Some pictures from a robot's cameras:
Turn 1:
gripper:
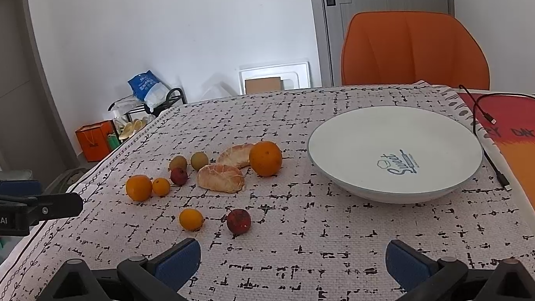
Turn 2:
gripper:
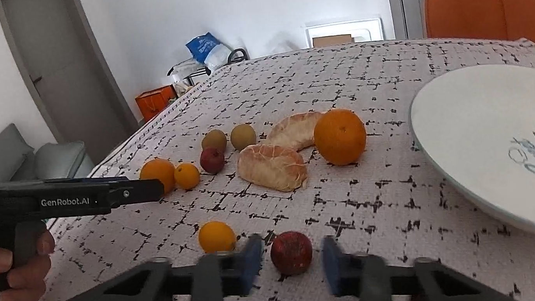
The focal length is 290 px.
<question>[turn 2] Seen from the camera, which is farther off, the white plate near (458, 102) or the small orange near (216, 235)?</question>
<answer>the white plate</answer>
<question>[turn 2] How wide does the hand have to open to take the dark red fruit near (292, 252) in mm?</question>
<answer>23 mm</answer>
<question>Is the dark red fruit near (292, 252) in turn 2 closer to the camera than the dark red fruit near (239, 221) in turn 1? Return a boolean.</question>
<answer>true</answer>
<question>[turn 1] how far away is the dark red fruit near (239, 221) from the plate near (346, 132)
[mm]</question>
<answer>188 mm</answer>
